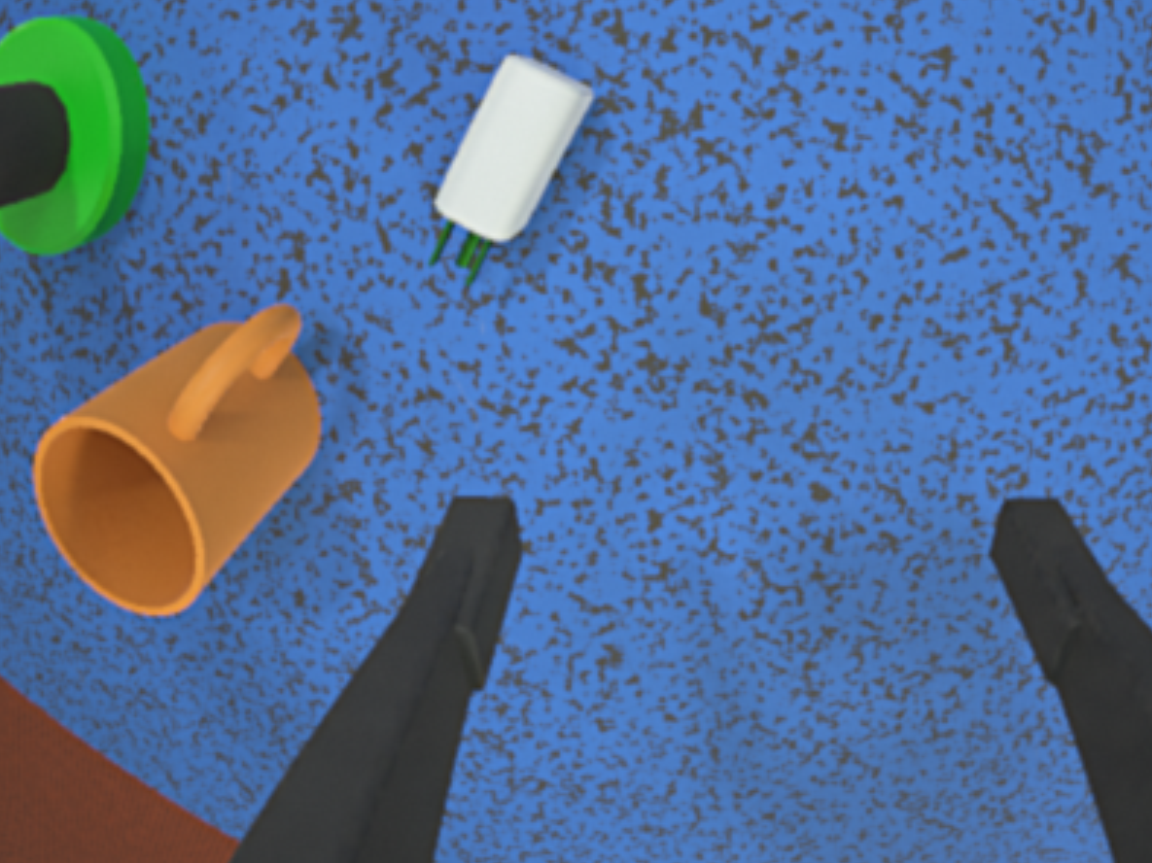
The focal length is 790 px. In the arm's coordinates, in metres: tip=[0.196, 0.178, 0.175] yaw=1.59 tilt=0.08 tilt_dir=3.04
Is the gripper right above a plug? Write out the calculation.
Plug: pixel (508, 155)
Where the gripper would land: (725, 289)
Offset right in the picture ≈ -0.059 m
Offset up in the picture ≈ 0.048 m
Picture right, in the arm's axes = (cos(yaw), sin(yaw)) = (cos(1.59), sin(1.59)) = (-0.019, 1.000)
Picture up, in the arm's axes = (-sin(yaw), cos(yaw)) = (-1.000, -0.019)
Move = offset right × picture right + offset up × picture up = -0.059 × (-0.019, 1.000) + 0.048 × (-1.000, -0.019) = (-0.047, -0.060) m
New position = tip + move = (0.196, 0.178) + (-0.047, -0.060) = (0.149, 0.118) m
Distance to move = √((-0.047)² + (-0.060)²) = 0.076 m
Lined up (within 0.02 m)? 0.076 ≥ 0.02, so no
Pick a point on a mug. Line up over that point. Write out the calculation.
Mug: pixel (202, 465)
Where the gripper would land: (725, 289)
Offset right in the picture ≈ -0.150 m
Offset up in the picture ≈ -0.026 m
Picture right, in the arm's axes = (cos(yaw), sin(yaw)) = (cos(1.59), sin(1.59)) = (-0.019, 1.000)
Picture up, in the arm's axes = (-sin(yaw), cos(yaw)) = (-1.000, -0.019)
Move = offset right × picture right + offset up × picture up = -0.150 × (-0.019, 1.000) + (-0.026) × (-1.000, -0.019) = (0.029, -0.150) m
New position = tip + move = (0.196, 0.178) + (0.029, -0.150) = (0.225, 0.028) m
Distance to move = √(0.029² + (-0.150)²) = 0.153 m
Lined up already (within 0.02 m)? 0.153 ≥ 0.02, so no
